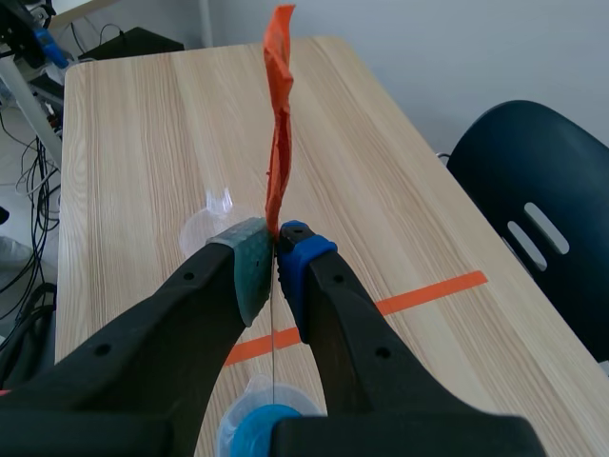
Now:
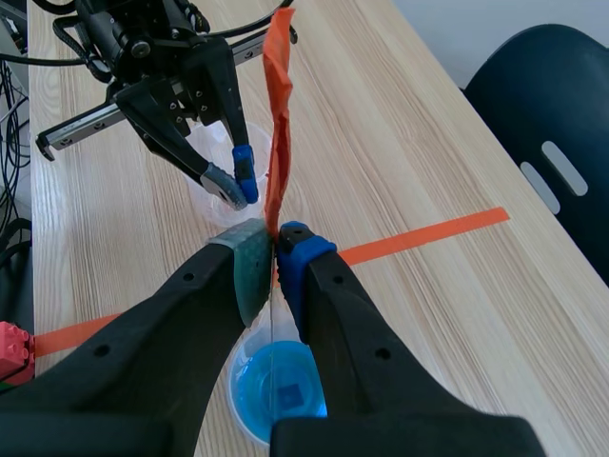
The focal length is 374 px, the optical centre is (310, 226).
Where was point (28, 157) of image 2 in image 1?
[55, 219]
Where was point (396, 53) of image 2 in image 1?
[382, 129]
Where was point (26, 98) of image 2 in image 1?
[56, 169]
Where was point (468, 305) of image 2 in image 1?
[448, 367]
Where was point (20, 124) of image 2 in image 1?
[50, 190]
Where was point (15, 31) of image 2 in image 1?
[52, 114]
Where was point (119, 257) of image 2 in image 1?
hidden
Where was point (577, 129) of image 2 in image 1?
[553, 191]
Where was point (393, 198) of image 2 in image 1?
[377, 265]
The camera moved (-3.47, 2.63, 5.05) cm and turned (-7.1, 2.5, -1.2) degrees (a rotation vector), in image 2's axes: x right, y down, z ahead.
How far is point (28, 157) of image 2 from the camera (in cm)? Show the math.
Match in image 1: (55, 219)
Lens distortion: too large to triangulate
Estimated depth ~ 114.2 cm
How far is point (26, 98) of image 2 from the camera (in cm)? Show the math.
Match in image 1: (56, 169)
Lens distortion: too large to triangulate
Estimated depth ~ 108.1 cm
